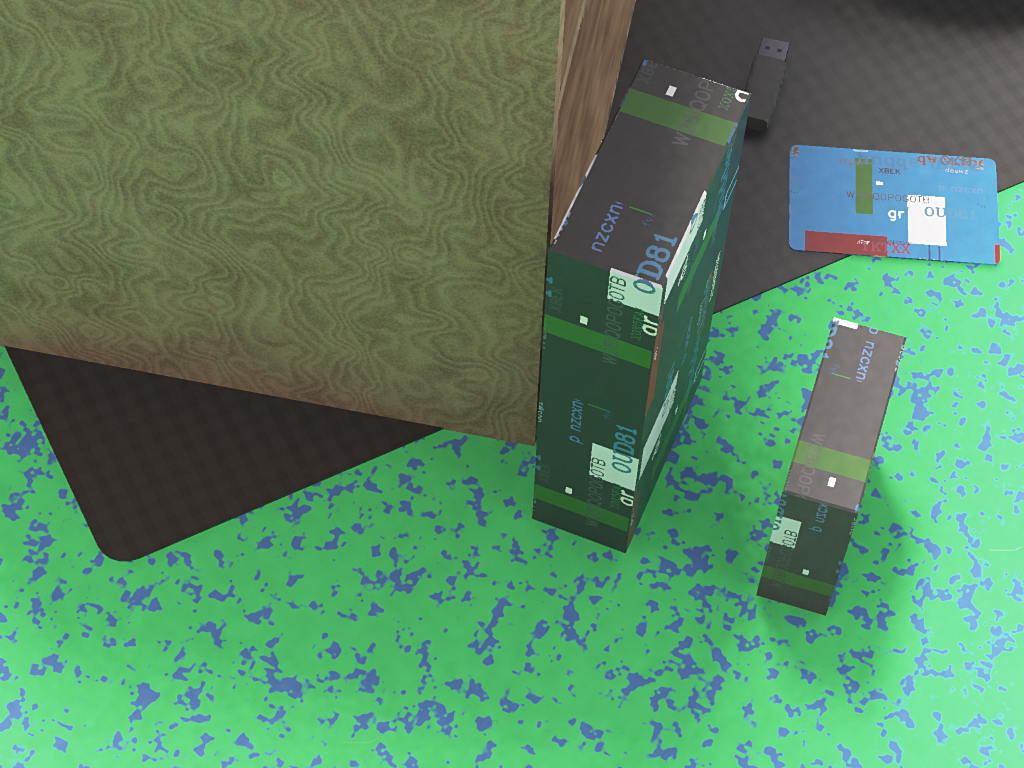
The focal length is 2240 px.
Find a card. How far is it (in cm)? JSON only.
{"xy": [893, 205], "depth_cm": 92.1}
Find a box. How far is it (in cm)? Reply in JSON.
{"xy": [633, 300], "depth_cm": 69.6}
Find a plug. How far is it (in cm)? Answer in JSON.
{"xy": [765, 82], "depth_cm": 94.4}
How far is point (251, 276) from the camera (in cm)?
79.9
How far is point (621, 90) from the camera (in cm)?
95.1
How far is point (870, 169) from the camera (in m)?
0.931
